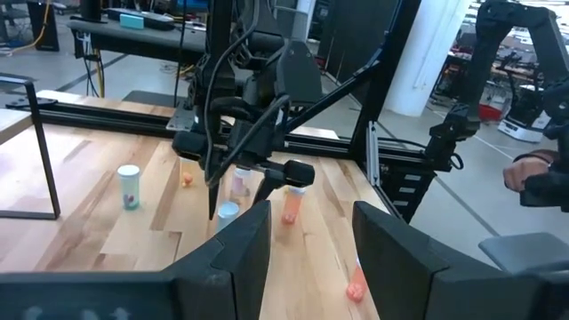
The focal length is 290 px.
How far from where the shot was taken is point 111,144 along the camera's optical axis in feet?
1.794

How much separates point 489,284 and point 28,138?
0.679 m

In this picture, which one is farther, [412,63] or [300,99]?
[412,63]

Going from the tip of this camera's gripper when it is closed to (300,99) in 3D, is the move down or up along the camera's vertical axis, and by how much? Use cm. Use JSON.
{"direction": "up", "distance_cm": 8.9}

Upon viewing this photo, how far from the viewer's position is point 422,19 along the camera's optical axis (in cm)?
365.0

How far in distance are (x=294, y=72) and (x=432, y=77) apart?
4301 mm

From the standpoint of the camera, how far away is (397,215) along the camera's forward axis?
0.536 m

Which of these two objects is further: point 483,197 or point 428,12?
point 428,12

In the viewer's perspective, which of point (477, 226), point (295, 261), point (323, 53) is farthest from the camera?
point (323, 53)

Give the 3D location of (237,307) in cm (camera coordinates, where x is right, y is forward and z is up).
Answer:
(-1.1, 6.3, -3.2)

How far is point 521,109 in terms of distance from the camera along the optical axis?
442.4 cm

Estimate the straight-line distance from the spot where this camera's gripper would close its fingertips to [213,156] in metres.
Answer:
0.267

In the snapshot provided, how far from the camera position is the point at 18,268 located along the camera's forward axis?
305mm

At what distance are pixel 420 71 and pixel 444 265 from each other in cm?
448.2

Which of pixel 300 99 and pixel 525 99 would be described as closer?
pixel 300 99

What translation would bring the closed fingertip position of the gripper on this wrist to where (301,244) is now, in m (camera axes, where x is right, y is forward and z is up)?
(0.012, 0.313, -0.102)

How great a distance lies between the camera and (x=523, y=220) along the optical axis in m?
2.383

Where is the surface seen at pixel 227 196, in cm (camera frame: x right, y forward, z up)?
(-10.1, 48.4, -5.8)

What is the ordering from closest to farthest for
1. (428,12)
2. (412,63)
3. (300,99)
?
(300,99) → (428,12) → (412,63)

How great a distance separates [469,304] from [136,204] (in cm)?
44.5

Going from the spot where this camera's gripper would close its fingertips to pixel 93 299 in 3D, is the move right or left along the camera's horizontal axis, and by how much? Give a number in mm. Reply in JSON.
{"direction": "left", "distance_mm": 35}

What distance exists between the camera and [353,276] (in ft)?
1.218

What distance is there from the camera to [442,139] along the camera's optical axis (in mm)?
728

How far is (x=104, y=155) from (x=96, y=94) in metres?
0.657

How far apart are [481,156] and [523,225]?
4.950 ft

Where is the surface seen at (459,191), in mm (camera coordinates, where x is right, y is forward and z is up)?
(1572, 2611, -265)

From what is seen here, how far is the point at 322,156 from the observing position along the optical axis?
69.1 cm
